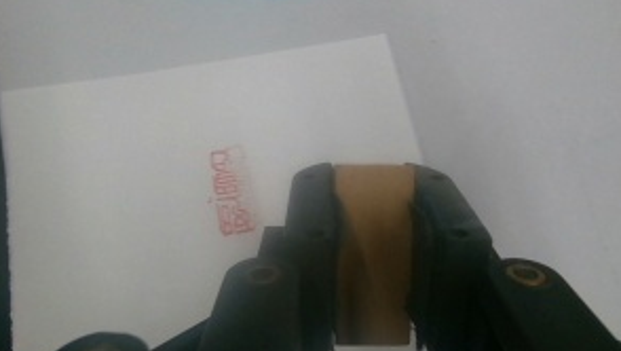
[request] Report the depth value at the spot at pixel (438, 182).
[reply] 9.6 cm
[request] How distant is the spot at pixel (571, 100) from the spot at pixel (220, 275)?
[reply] 16.1 cm
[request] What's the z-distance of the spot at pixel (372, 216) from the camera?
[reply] 9.5 cm
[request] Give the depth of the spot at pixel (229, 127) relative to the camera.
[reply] 17.7 cm
